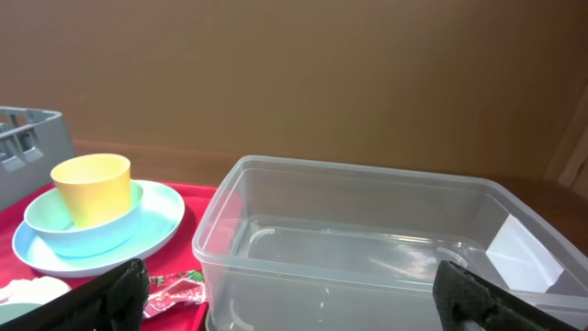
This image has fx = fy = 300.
(1) Tell me the distance from the viewpoint to the surface at (185, 230). [cm]
Solution: About 38.7 cm.
(2) Between the surface at (96, 119) and the surface at (550, 20), which is nearer the lens?
Solution: I'd say the surface at (550, 20).
(3) Along the viewing direction, how far away is the surface at (49, 64)? [cm]
Solution: The surface at (49, 64) sits about 58.0 cm away.
(4) Out of the surface at (62, 33) and the surface at (51, 313), which one is the farther away?
Solution: That's the surface at (62, 33).
(5) Would the surface at (440, 128) be more than 30 cm from the camera in this shot? Reply YES or NO.
Solution: YES
